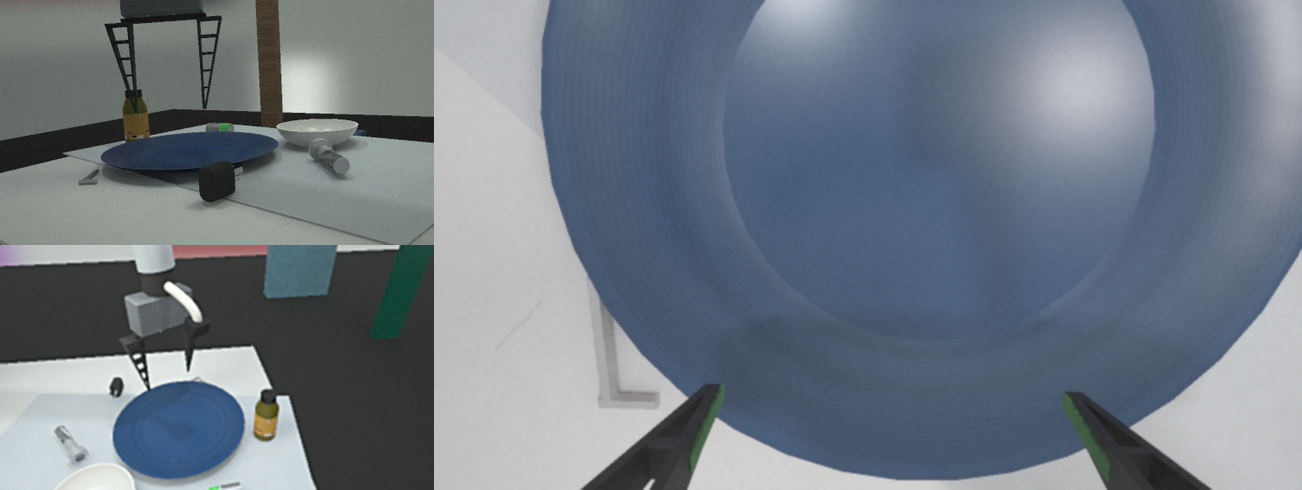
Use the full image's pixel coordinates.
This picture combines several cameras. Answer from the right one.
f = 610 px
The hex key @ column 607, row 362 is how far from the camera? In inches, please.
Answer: 9.7
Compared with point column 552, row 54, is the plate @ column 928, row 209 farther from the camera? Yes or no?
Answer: yes
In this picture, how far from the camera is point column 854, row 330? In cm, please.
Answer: 24.1
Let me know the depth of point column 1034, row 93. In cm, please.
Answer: 21.2
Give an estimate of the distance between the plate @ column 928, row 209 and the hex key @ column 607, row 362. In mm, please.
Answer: 143
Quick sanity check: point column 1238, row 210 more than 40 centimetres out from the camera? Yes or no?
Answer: no
